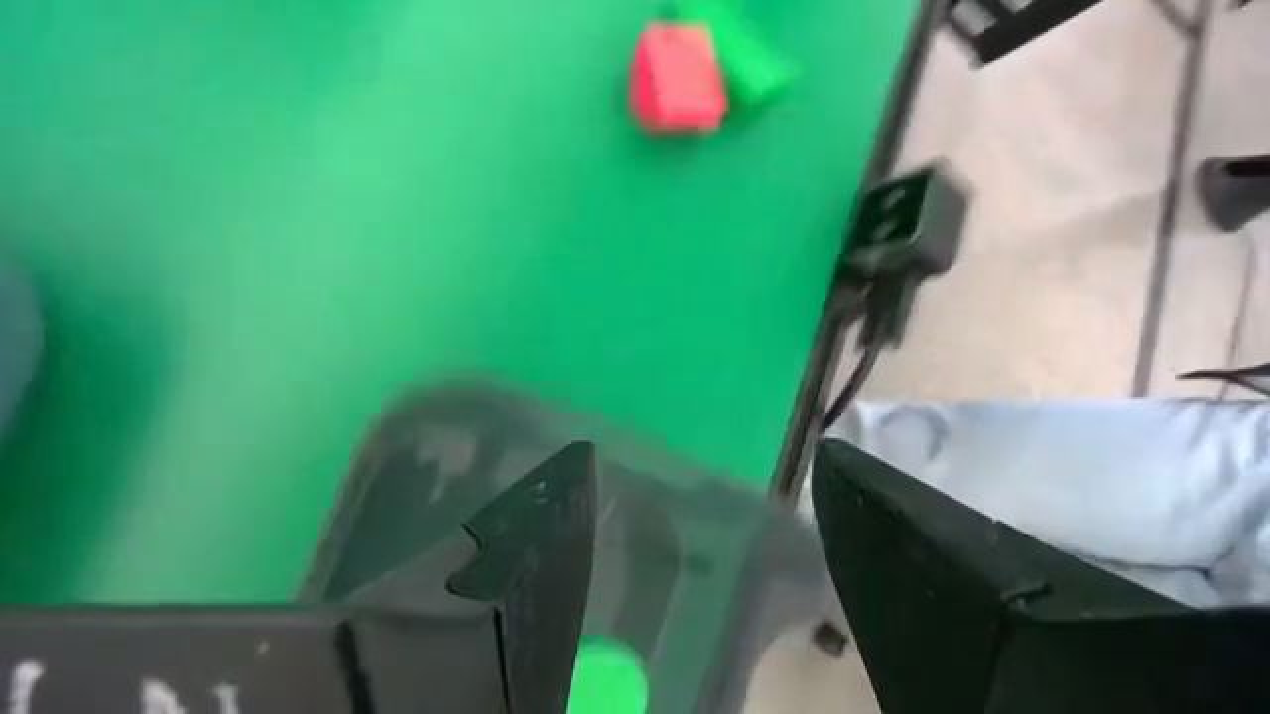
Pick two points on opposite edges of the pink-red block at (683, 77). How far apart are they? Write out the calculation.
Real size ≈ 3.7 cm
Endpoints: (632, 77), (721, 77)
Size in pixels = 721 - 632 = 89 px
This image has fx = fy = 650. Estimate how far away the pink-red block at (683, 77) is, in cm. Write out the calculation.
Distance from the camera = focal length · real size / size in pixels = 650 · 3.7 / 89 = 27.0 cm
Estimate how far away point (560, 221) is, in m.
0.26
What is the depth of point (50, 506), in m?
0.18
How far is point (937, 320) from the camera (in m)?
1.52
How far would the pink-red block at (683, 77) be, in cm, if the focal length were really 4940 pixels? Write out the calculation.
Distance from the camera = focal length · real size / size in pixels = 4940 · 3.7 / 89 = 205.4 cm
